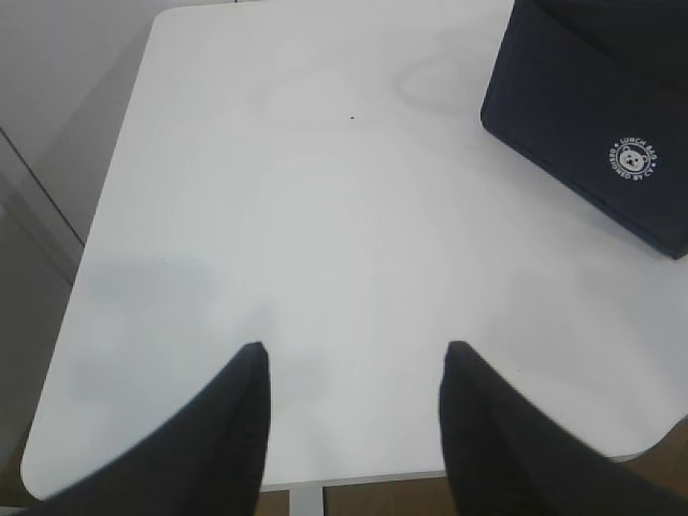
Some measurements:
Lateral offset, tool tip to the white logo near (x=631, y=156)?
1) left 19cm 2) right 19cm
2
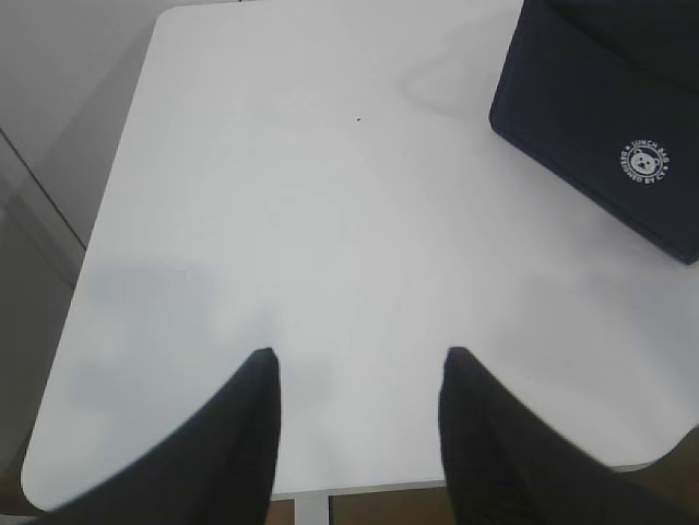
Lateral offset, tool tip to the white logo near (x=644, y=159)?
1) left 19cm 2) right 19cm
2
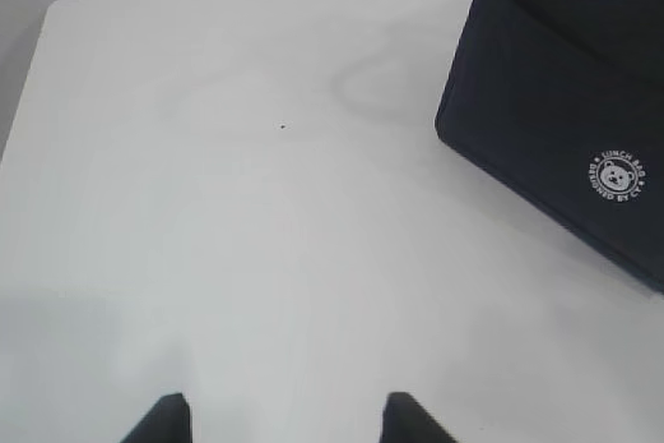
Lateral offset, tool tip to the bag near (x=562, y=95)?
1) left 16cm 2) right 16cm
2
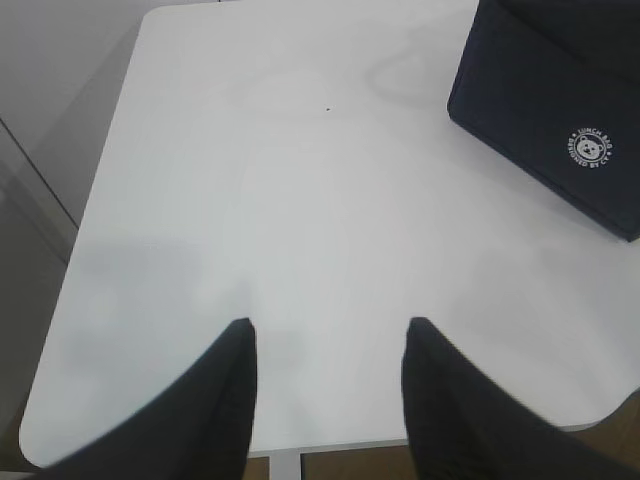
Lateral offset, tool tip to the white logo near (x=590, y=147)?
1) right 19cm 2) left 19cm
1
